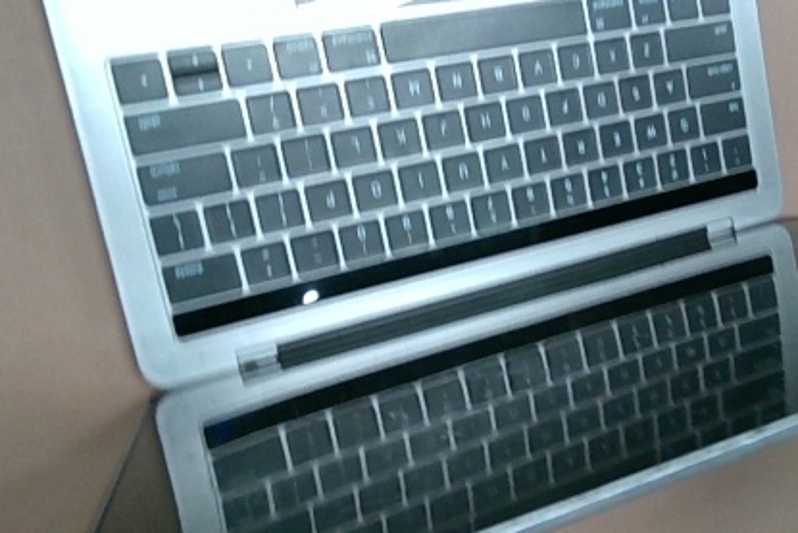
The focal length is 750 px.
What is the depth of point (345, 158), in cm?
29.3
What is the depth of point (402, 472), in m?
0.15
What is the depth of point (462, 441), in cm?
16.4
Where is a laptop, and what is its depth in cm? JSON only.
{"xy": [408, 45], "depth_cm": 29.8}
